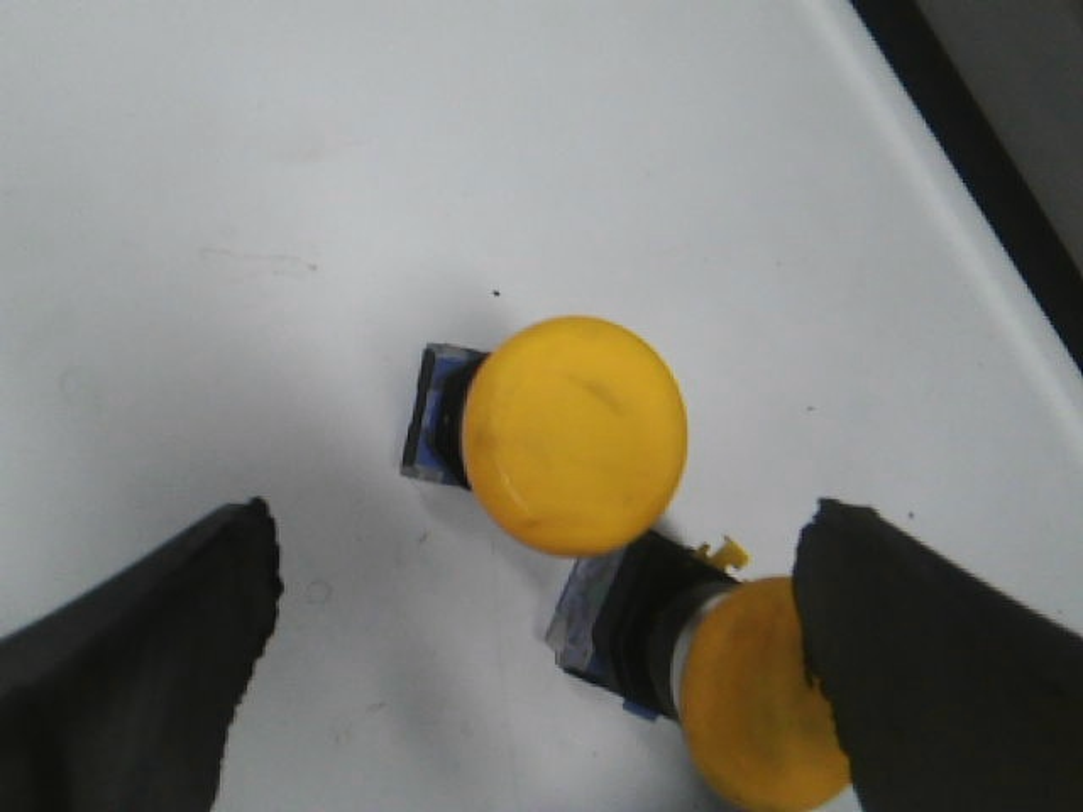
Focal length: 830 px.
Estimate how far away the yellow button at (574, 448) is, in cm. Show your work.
Real size ≈ 3.9 cm
Edges: (574, 317), (574, 554)
Size in the image = 554 − 317 = 237 px
Distance = focal length × real size / size in the image = 830 × 3.9 / 237 = 13.7 cm
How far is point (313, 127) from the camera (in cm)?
19.7
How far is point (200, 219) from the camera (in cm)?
18.8
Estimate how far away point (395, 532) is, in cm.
19.8
